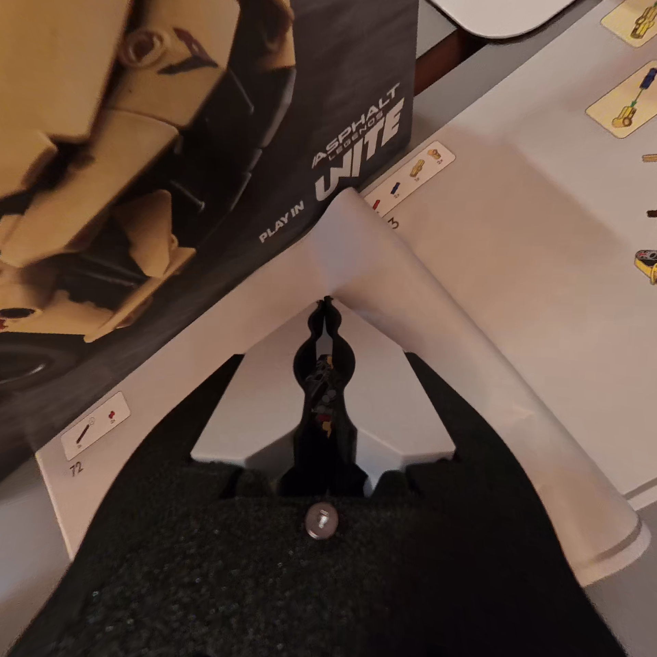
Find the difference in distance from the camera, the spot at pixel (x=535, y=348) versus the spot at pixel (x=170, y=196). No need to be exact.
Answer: 3 cm
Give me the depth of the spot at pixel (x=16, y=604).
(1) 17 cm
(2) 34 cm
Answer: (1) 17 cm
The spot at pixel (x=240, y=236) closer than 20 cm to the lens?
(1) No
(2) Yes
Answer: (2) Yes
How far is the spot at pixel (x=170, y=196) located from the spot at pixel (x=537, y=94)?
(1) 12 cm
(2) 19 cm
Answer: (2) 19 cm
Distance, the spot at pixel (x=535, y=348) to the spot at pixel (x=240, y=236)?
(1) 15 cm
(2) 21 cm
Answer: (1) 15 cm
